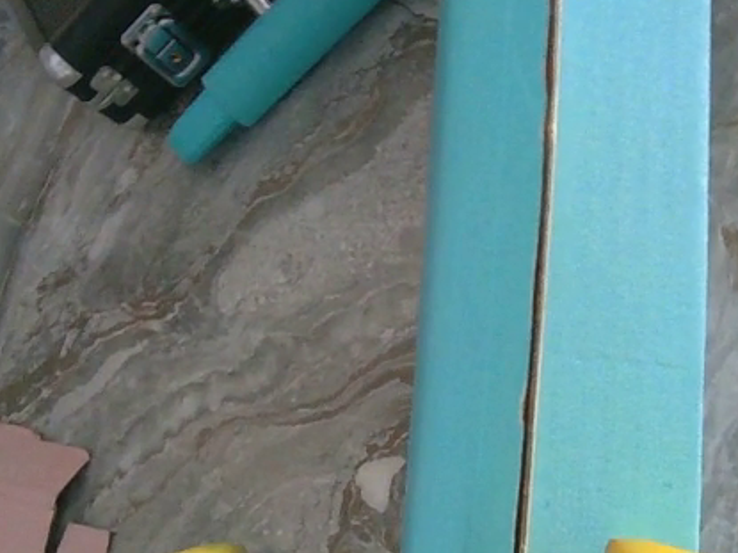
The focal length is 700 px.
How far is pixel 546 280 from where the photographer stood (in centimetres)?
10.1

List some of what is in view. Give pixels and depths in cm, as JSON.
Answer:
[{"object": "paper box", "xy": [582, 338], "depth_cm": 9.9}]

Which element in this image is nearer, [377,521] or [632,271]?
[632,271]

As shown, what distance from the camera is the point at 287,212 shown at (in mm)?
330

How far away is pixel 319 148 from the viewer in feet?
1.09

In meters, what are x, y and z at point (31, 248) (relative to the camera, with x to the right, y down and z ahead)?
(-0.198, -0.016, 0.423)

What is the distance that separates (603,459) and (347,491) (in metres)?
0.18

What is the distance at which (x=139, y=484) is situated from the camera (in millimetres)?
320

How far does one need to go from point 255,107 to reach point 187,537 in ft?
0.65

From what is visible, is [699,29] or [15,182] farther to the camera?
[15,182]

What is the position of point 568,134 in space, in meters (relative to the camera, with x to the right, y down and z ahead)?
(0.030, -0.021, 0.104)

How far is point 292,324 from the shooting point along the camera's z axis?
0.31 meters

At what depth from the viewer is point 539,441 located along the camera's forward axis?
0.319 ft

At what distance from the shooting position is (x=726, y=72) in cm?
24.7

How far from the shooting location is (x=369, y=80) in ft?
1.09

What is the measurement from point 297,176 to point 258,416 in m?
0.11

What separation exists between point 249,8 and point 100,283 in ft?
0.53

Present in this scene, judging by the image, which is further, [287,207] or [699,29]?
[287,207]
